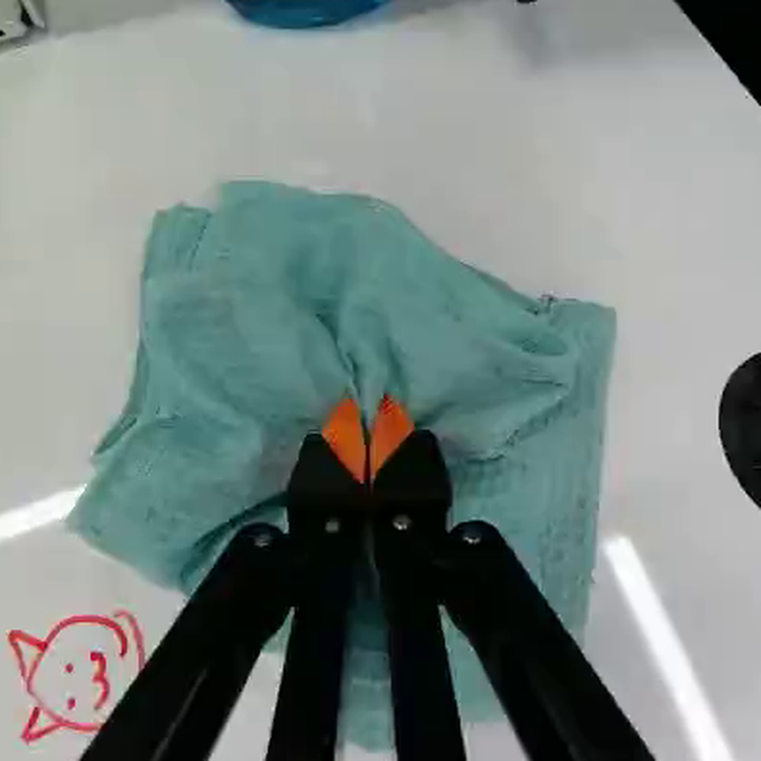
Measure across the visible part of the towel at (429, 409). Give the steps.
Physical size ≈ 19.8 cm
Endpoints: (133, 375), (602, 430)
Apparent size = sqrt((602 - 133)^2 + (430 - 375)^2) = 472 px
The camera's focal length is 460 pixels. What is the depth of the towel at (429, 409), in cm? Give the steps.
Depth = focal length * physical size / apparent size = 460 * 19.8 / 472 = 19.3 cm
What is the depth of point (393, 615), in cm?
10.4
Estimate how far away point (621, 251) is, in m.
0.241
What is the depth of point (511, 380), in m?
0.190
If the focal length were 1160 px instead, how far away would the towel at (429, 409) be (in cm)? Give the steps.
Depth = focal length * physical size / apparent size = 1160 * 19.8 / 472 = 48.7 cm
